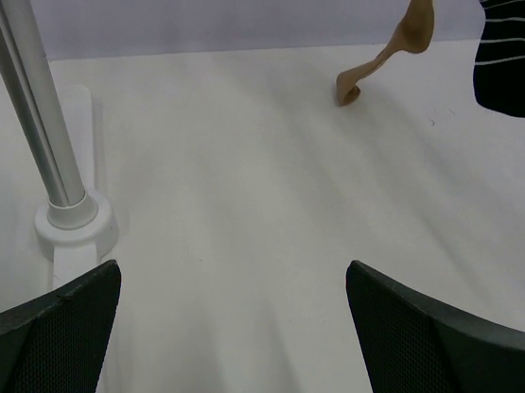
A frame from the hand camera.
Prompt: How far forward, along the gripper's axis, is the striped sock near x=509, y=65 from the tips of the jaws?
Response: The striped sock near x=509, y=65: 12.1 cm.

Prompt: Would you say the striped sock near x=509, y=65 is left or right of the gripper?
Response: right

